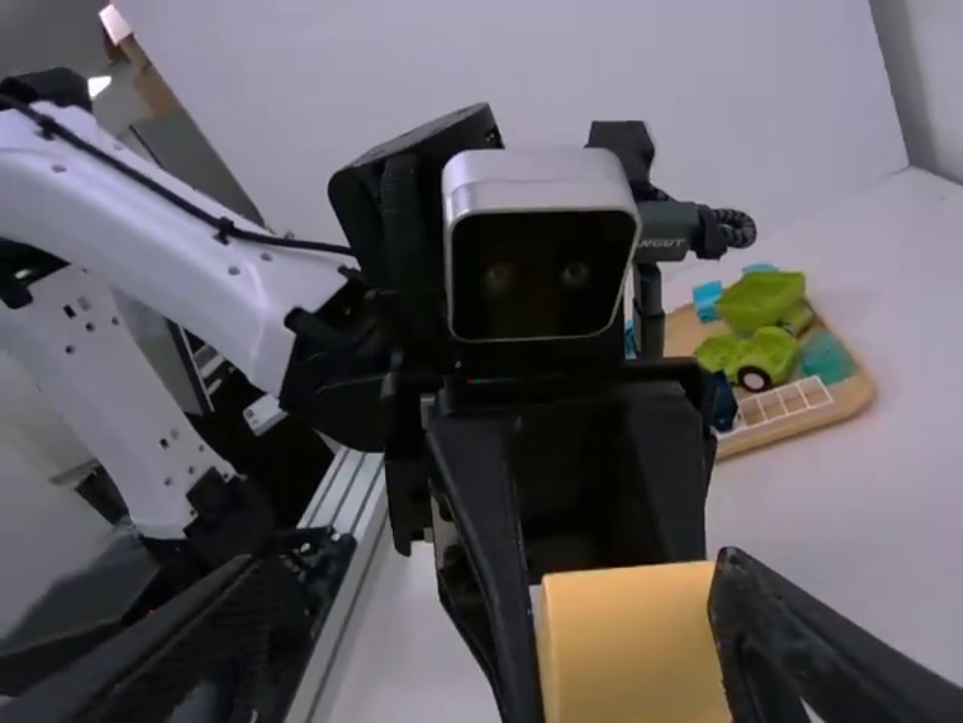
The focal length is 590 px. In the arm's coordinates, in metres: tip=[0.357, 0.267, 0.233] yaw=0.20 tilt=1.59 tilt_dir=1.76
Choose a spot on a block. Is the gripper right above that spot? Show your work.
Block: pixel (632, 649)
Spot straight below the gripper: (535, 649)
Offset right in the image ~ 0.016 m
Offset up in the image ~ -0.003 m
Image right, in the arm's axes = (cos(yaw), sin(yaw)) = (cos(0.20), sin(0.20)) = (0.980, 0.199)
Image up, in the arm's axes = (-sin(yaw), cos(yaw)) = (-0.199, 0.980)
Move = offset right * image right + offset up * image up = 0.016 * (0.980, 0.199) + (-0.003) * (-0.199, 0.980) = (0.016, 0.000) m
Target = tip + move = (0.357, 0.267) + (0.016, 0.000) = (0.373, 0.267) m
Length of the move = sqrt(0.016**2 + 0.000**2) = 0.016 m
Lined up (within 0.02 m)? 0.016 < 0.02, so yes
